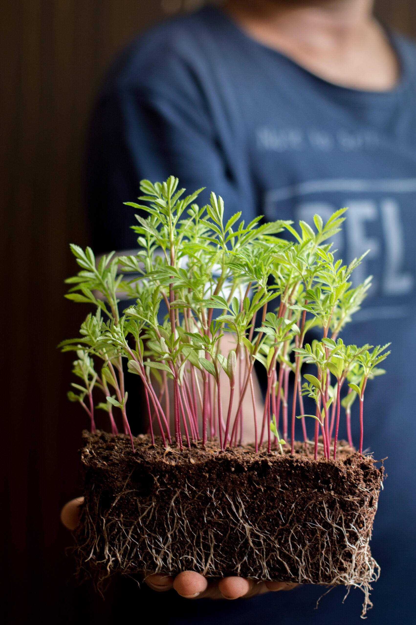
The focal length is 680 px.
**I need the length of the block of soil. (Unit: cm) Write numbers in words.**
fifteen centimetres

